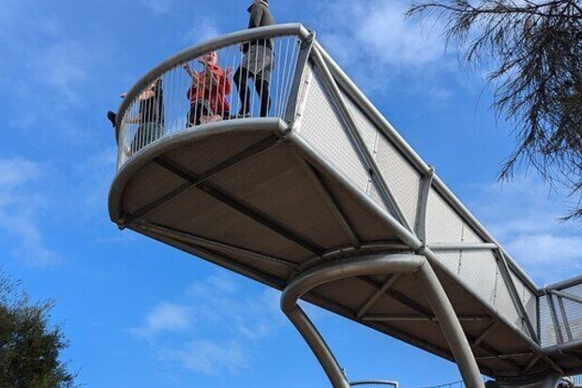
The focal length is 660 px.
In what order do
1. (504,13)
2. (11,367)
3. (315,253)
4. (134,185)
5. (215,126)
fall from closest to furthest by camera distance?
(504,13)
(215,126)
(134,185)
(315,253)
(11,367)

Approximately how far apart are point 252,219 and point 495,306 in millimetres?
8111

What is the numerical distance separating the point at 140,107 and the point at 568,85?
24.7ft

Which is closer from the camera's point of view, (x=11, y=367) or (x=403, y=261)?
(x=403, y=261)

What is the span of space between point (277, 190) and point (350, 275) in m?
2.95

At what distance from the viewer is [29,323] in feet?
70.1

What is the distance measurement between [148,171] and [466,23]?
6.67m

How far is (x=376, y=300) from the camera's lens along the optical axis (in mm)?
17408

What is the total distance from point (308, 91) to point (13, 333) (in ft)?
48.9

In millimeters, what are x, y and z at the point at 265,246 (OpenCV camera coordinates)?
(-563, 1187, 14738)

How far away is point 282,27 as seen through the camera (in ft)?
34.1

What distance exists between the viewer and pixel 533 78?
6487mm

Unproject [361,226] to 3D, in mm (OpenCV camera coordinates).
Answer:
(1467, 674, 13614)

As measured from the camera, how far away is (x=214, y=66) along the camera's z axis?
1096 centimetres

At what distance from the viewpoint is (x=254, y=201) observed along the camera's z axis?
12.9m

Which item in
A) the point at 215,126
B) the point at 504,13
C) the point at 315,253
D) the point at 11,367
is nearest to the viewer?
the point at 504,13

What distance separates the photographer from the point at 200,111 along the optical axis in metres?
10.9

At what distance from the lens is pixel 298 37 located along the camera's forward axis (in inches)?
414

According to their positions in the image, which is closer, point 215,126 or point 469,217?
point 215,126

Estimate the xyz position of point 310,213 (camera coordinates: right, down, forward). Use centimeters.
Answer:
(40, 39, 1331)

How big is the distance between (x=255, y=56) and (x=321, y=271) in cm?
566

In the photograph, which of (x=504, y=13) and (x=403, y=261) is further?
(x=403, y=261)

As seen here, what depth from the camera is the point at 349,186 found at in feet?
36.8
